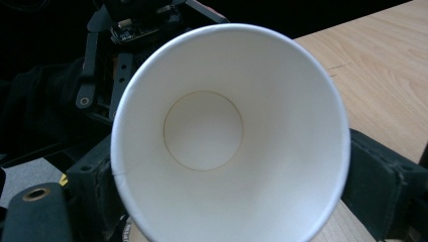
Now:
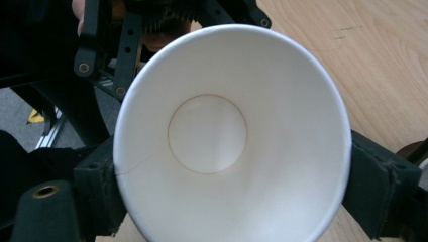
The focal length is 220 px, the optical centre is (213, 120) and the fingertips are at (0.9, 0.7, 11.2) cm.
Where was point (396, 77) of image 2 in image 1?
[391, 104]
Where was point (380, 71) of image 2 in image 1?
[374, 101]
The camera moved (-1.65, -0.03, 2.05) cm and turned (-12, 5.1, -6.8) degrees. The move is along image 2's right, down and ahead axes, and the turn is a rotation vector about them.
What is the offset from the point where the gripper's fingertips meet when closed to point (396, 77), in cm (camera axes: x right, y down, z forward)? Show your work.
Same point in image 1: (391, 104)
Lens distortion: small
With the camera's turn undone = (391, 104) rotated by (12, -5.1, 6.8) degrees = (368, 79)
Parallax in x = 368 - 396 = -28 px
Pixels from centre = 368 - 213 = 155 px
Depth = (focal length * move right - pixels from centre * move ahead) / parallax = (220 * (-1.65) - 155 * 2.05) / (-28) = (-363 - 317.75) / (-28) = -680.75 / (-28) = 24.3 cm
Right of the camera ≈ 20.4 cm
Down from the camera ≈ -4.9 cm
From the fingertips = (right, down, depth) - fingertips = (20.4, -4.9, 24.3) - (0.9, 0.7, 11.2) = (19.5, -5.6, 13.1) cm
Between the fingers? no
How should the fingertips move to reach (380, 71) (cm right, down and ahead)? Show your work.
Same point in image 1: (374, 101)
Lens distortion: small
With the camera's turn undone = (374, 101) rotated by (12, -5.1, 6.8) degrees = (354, 74)
Parallax in x = 354 - 380 = -26 px
Pixels from centre = 354 - 213 = 141 px
Depth = (focal length * move right - pixels from centre * move ahead) / parallax = (220 * (-1.65) - 141 * 2.05) / (-26) = (-363 - 289.05) / (-26) = -652.05 / (-26) = 25.1 cm
Right of the camera ≈ 19.2 cm
Down from the camera ≈ -5.7 cm
From the fingertips = (right, down, depth) - fingertips = (19.2, -5.7, 25.1) - (0.9, 0.7, 11.2) = (18.3, -6.4, 13.9) cm
Between the fingers? no
